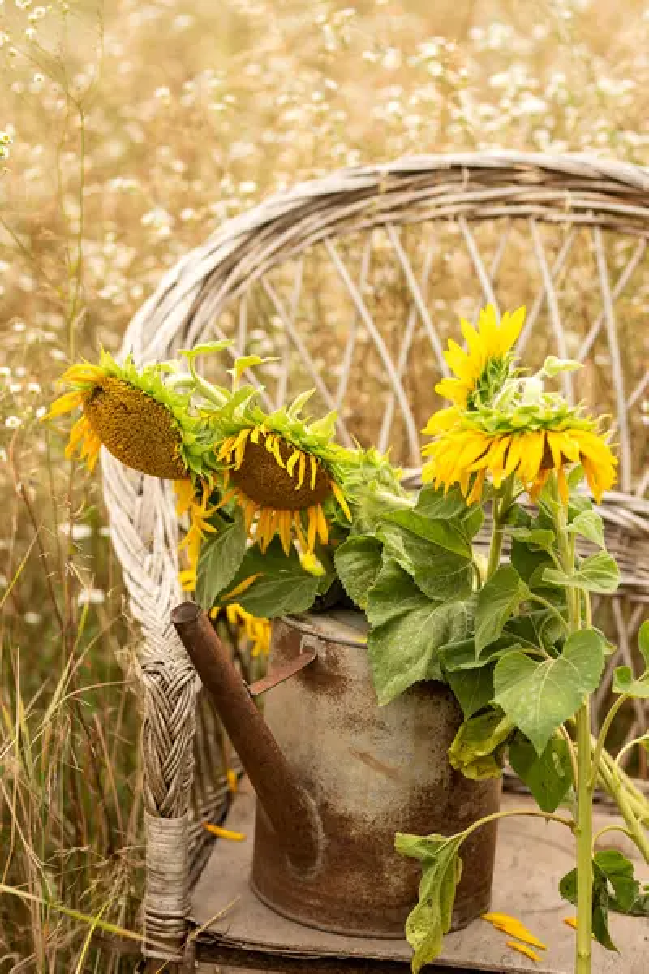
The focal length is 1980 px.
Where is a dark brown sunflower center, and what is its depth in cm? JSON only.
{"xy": [135, 429], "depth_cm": 185.2}
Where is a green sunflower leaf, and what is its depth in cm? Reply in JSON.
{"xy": [408, 632], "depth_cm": 187.2}
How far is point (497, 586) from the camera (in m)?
1.80
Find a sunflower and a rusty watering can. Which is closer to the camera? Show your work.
Sunflower: at (518, 448), depth ≈ 166.1 cm
Rusty watering can: at (344, 775), depth ≈ 198.4 cm
Depths: 166.1 < 198.4
Answer: sunflower
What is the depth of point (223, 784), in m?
2.39
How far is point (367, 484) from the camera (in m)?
1.98
